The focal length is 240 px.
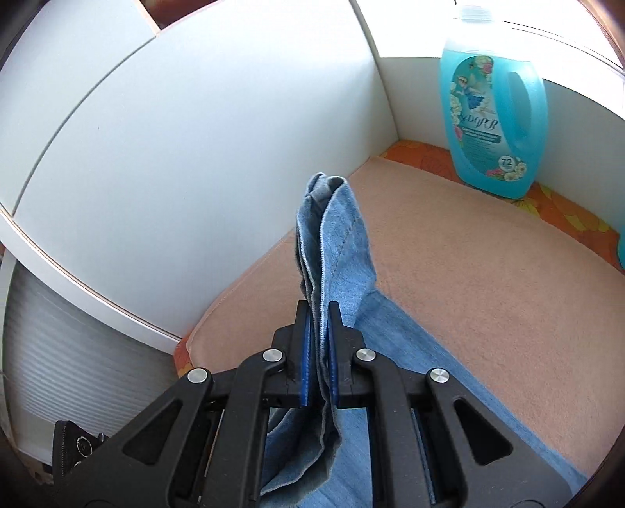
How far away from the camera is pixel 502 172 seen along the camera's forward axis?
0.842ft

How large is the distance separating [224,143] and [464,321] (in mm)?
375

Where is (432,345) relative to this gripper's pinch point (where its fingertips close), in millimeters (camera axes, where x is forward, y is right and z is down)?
(83, 122, 66)

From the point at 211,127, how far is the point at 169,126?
0.059 m

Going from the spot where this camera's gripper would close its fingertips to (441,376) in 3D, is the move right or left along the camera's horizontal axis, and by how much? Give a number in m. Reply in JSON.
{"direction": "right", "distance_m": 0.041}

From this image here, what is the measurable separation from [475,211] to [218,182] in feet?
1.239

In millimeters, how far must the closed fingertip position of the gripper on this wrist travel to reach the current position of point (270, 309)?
229

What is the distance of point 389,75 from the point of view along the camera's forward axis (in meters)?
0.360

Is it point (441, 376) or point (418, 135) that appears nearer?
point (441, 376)

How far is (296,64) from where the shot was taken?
28.8 centimetres

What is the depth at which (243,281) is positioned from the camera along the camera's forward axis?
0.401 m

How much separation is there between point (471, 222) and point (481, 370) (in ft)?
0.655

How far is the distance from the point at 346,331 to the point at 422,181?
35.5 cm

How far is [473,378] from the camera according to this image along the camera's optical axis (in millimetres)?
177

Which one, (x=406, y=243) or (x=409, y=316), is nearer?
(x=409, y=316)

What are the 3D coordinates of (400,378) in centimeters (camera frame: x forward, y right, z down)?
(6.5, 2.8, 4.2)

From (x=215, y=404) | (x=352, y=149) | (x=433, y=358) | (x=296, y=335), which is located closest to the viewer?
(x=215, y=404)

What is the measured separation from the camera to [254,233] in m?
0.403

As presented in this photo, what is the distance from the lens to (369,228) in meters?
0.359

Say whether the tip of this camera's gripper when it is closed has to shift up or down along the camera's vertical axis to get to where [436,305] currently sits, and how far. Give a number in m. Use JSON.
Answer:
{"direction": "down", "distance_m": 0.032}

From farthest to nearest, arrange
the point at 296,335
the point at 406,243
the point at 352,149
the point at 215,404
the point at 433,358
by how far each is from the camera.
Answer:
the point at 352,149
the point at 406,243
the point at 433,358
the point at 296,335
the point at 215,404

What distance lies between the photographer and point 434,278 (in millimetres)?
267

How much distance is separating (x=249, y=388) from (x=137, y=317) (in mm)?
386

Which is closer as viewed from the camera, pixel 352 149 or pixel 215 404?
pixel 215 404

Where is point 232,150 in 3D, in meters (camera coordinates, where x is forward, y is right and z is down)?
(0.310, -0.115, -0.136)

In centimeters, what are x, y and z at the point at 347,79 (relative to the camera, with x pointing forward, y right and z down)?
(34.4, 5.8, -28.8)

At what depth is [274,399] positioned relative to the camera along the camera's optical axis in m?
0.064
